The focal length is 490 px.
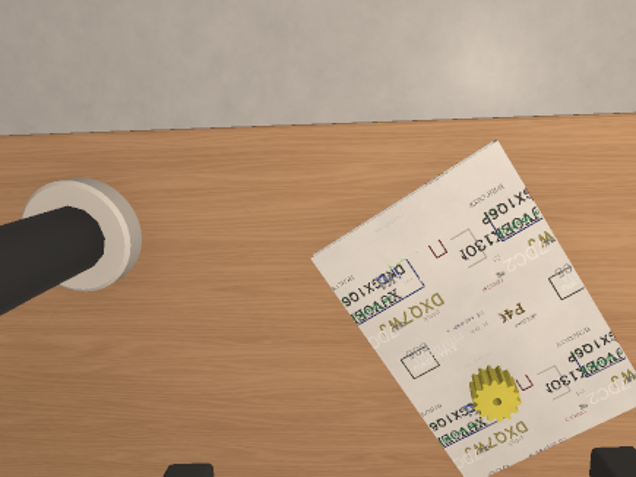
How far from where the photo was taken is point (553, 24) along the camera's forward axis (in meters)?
1.006

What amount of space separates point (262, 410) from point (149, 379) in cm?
10.3

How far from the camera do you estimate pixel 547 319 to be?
14.16 inches

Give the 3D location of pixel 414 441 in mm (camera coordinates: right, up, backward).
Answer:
(84, -175, -418)

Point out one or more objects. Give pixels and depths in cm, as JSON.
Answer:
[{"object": "gear", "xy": [494, 394], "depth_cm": 35.7}, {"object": "book", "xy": [478, 308], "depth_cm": 36.7}]

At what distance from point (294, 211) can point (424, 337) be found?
14.2 centimetres

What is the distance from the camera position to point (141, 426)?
0.461 meters

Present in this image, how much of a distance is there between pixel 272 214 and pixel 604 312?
268 mm

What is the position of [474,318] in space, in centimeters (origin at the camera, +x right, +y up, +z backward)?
(12.1, -6.2, -36.9)

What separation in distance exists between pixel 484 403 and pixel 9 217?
40.9 cm

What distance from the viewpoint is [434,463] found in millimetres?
420

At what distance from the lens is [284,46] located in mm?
1117

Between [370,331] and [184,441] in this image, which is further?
[184,441]

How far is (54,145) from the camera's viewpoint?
0.403 meters

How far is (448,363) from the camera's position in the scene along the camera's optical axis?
0.383 metres

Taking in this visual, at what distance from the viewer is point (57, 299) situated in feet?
1.443
